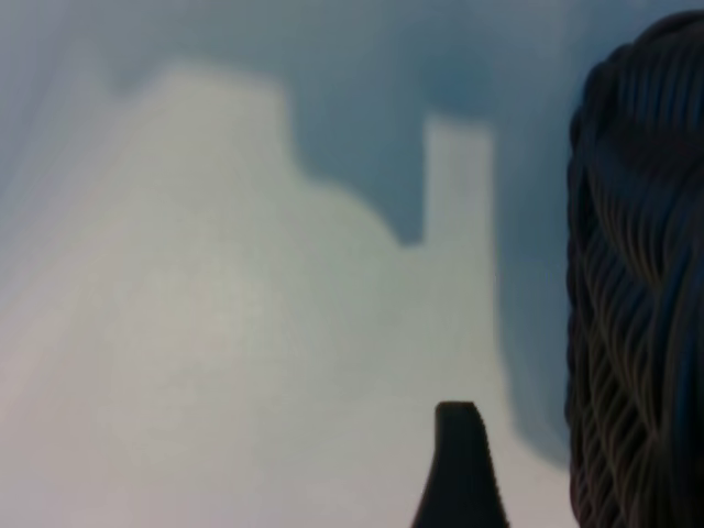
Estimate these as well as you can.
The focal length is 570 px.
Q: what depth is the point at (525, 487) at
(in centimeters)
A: 18.8 centimeters
